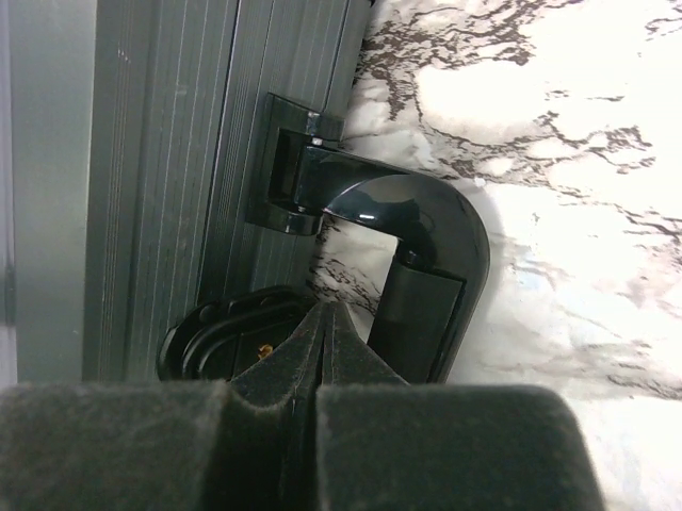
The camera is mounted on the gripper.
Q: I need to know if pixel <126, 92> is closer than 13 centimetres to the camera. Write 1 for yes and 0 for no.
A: 1
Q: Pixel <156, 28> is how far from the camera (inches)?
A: 3.3 inches
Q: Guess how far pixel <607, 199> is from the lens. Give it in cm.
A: 10.6 centimetres
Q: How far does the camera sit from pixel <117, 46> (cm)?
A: 8.0 centimetres
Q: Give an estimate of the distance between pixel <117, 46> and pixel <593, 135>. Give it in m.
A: 0.111 metres
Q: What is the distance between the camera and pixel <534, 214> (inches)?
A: 4.6 inches
